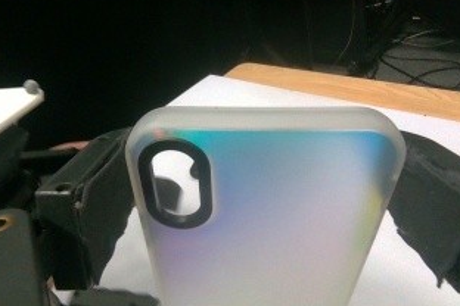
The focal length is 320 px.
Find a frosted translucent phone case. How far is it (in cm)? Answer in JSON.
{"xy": [300, 165], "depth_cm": 7.4}
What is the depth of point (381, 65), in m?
1.708
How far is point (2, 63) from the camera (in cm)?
80.1
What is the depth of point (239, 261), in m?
0.091
